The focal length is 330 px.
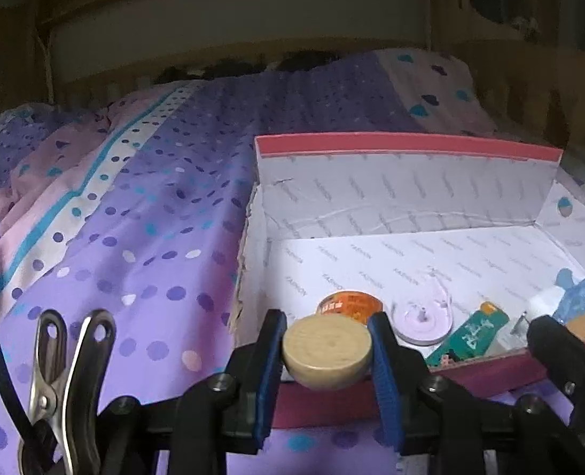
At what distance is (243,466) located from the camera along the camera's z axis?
0.12 metres

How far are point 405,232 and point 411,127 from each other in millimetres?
325

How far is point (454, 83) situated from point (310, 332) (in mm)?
792

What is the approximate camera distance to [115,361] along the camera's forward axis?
0.16 metres

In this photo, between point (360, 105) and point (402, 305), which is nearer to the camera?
point (402, 305)

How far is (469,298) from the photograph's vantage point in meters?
0.20

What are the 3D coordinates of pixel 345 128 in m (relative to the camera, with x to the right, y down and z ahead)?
(0.089, -0.186, 0.536)

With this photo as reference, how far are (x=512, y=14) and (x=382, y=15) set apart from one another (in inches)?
24.62

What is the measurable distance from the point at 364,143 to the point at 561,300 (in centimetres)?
17.8

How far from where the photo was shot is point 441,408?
0.07 m

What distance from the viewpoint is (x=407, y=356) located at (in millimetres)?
88

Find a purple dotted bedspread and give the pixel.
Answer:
(134, 203)

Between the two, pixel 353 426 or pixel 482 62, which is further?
pixel 482 62

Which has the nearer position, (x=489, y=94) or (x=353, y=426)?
(x=353, y=426)

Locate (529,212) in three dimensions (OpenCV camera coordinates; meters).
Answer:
(0.236, -0.025, 0.266)

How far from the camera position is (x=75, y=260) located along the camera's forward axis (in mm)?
213

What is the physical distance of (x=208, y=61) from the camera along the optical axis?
4.114 ft

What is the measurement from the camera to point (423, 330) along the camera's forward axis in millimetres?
186
